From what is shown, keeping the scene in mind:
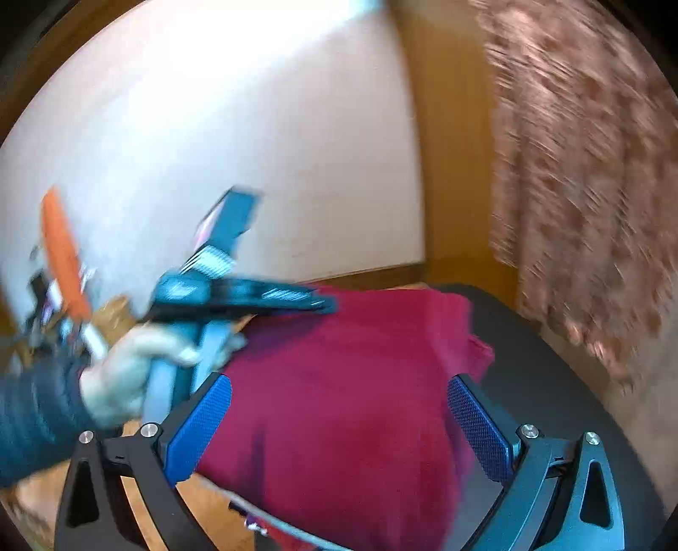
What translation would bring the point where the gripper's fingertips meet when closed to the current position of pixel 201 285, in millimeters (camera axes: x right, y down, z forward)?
(-92, -43, 28)

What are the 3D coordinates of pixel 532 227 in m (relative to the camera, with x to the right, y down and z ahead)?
(0.380, -0.133, 0.394)

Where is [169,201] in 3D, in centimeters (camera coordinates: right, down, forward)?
(-83.9, -46.8, 104.5)

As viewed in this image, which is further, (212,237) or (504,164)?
(504,164)

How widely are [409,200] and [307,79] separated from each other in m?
0.847

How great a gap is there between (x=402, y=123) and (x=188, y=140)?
3.495 ft

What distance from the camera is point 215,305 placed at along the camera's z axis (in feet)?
0.528

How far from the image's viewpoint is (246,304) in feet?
0.569

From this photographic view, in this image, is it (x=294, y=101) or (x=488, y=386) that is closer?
(x=488, y=386)

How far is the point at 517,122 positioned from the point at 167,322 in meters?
0.645

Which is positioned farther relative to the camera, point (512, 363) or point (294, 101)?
point (294, 101)

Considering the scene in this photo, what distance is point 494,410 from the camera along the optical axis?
0.255 feet

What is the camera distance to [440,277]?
53.47 inches

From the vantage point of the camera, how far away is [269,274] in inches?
55.63

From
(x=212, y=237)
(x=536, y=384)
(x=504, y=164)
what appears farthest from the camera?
(x=504, y=164)

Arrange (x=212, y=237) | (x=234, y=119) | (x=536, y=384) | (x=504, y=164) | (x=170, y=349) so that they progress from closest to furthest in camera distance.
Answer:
(x=170, y=349), (x=212, y=237), (x=536, y=384), (x=504, y=164), (x=234, y=119)

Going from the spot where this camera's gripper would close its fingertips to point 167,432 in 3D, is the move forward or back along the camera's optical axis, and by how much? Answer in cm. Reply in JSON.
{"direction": "back", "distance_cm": 6.4}

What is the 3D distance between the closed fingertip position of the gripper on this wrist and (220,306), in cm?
9.3

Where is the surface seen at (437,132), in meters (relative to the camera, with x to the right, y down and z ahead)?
(0.453, -0.737, 0.958)

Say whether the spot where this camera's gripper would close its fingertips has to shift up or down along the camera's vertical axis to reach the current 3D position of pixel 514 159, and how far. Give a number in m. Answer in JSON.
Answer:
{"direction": "up", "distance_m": 0.358}

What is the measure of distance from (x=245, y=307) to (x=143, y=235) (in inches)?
52.92

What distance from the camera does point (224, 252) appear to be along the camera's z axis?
180 mm

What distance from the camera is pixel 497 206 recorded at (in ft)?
1.925

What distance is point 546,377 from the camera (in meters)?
0.352

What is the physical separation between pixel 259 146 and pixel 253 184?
191mm

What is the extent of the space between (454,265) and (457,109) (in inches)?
28.72

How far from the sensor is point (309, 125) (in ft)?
3.456
